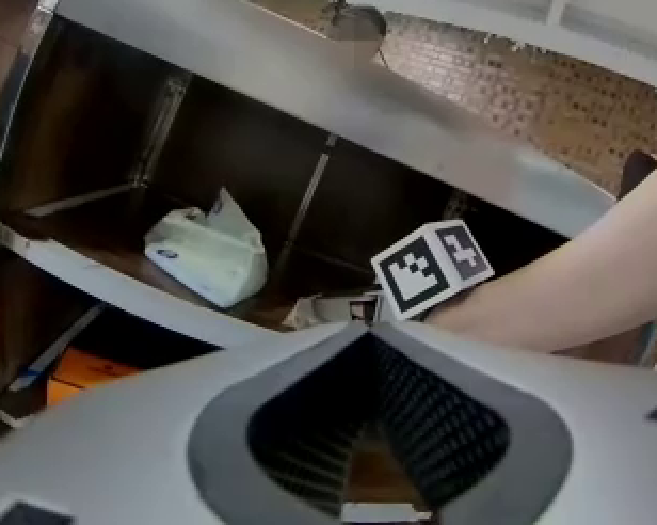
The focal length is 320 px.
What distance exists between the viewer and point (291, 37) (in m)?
0.227

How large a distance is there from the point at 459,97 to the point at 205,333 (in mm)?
2336

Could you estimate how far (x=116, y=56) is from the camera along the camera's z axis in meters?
0.344

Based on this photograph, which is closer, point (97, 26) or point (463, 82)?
point (97, 26)

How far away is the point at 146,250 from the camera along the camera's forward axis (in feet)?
1.259

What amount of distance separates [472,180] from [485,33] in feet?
8.031

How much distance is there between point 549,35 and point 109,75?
2.663 m

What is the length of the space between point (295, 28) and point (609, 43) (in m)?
2.713

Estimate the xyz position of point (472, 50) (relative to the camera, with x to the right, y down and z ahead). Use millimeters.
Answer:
(1089, -1532, 1899)

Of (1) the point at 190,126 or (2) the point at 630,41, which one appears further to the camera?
(2) the point at 630,41

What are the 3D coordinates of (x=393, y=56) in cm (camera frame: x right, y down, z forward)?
(50.6, -157.9, 211.6)

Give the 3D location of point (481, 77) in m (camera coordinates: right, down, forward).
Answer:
(1.124, -1.292, 1.918)

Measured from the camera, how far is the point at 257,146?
2.082 feet

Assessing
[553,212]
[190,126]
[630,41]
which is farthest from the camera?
[630,41]

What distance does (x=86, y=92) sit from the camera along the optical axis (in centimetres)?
32.9

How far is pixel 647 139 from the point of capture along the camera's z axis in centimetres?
153.9

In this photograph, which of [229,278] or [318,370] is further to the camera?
[229,278]

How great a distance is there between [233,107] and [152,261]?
388mm

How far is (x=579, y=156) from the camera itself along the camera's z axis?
1.757 m

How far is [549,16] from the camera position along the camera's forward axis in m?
1.561

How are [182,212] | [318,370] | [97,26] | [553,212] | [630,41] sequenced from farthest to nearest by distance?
[630,41], [182,212], [553,212], [97,26], [318,370]

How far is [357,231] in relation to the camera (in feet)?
2.337

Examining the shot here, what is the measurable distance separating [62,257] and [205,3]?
0.998 feet
